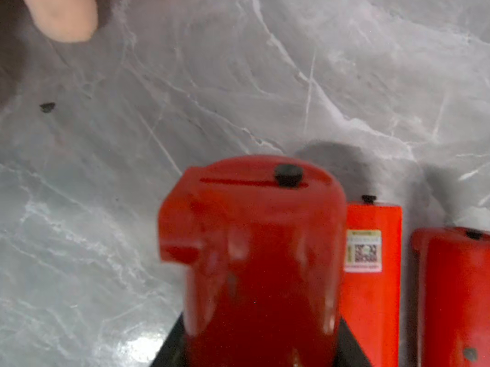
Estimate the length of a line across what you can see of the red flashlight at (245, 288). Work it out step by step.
Physical size ≈ 3.2 cm
Edges: (185, 288), (341, 288)
Size in the image = 341 - 185 = 156 px
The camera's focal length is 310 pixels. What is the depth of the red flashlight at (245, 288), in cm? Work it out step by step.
Depth = focal length · physical size / size in the image = 310 · 3.2 / 156 = 6.4 cm
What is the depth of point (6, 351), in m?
0.134
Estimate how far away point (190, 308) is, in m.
0.064
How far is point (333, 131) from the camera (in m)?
0.150
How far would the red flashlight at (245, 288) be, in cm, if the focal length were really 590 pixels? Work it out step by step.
Depth = focal length · physical size / size in the image = 590 · 3.2 / 156 = 12.1 cm
